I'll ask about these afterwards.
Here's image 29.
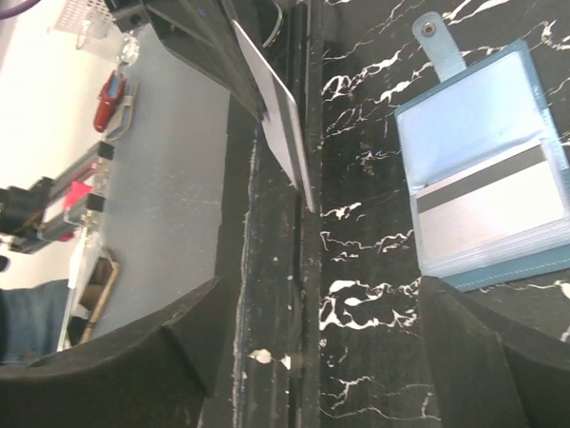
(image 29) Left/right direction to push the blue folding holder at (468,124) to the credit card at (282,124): left.
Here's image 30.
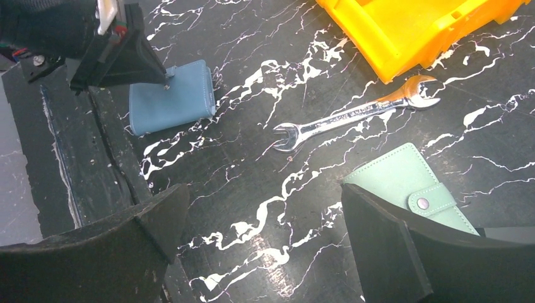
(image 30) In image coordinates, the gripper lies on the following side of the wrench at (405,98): left.
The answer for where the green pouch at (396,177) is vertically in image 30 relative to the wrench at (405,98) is down.
